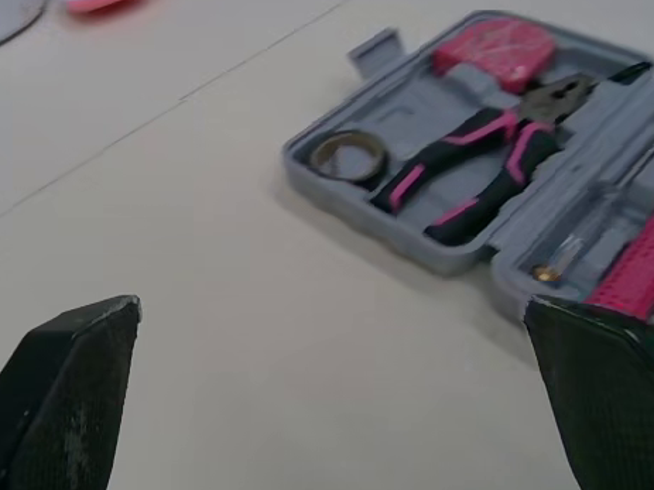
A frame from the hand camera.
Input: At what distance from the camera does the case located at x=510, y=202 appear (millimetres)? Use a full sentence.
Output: From the lens, the case located at x=510, y=202 is about 264 mm away.
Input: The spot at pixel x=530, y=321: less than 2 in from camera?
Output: No
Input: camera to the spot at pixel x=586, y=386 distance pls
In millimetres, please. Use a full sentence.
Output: The distance between the lens and the spot at pixel x=586, y=386 is 83 mm.
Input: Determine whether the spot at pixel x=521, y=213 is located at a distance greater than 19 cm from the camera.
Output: Yes
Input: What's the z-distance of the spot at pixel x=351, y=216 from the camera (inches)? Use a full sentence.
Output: Measured from the camera, the spot at pixel x=351, y=216 is 10.7 in away.
